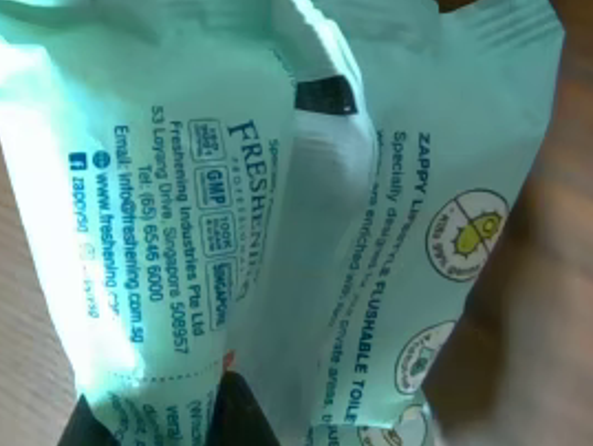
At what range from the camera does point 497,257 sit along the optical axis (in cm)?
15.5

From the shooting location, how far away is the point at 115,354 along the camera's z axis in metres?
0.073

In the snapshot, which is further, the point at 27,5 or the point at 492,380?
the point at 492,380

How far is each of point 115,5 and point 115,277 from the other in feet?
0.098

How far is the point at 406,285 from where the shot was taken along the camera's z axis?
10.8 centimetres

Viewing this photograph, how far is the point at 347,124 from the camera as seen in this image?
0.093m

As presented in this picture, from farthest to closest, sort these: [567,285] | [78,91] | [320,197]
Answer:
[567,285]
[320,197]
[78,91]

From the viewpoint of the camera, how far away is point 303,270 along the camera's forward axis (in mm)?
101

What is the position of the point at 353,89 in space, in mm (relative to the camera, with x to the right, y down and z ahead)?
(7, -17, 91)

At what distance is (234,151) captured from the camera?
0.076 metres

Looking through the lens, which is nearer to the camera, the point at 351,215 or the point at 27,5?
the point at 27,5

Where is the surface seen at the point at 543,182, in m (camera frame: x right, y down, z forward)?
(0.046, -0.008, 0.148)

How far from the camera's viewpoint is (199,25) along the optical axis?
8.3 centimetres

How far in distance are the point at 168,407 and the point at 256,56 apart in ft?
0.131

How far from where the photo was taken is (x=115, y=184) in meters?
0.070

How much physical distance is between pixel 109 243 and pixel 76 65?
18 millimetres

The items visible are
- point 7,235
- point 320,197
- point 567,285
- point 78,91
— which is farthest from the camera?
point 7,235

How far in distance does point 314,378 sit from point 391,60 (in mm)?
48

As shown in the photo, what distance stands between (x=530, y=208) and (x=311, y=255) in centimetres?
6.6

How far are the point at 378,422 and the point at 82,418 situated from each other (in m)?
0.057

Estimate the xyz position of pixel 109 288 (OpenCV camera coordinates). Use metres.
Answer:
(-0.019, 0.007, 0.071)

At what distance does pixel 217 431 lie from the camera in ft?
0.247
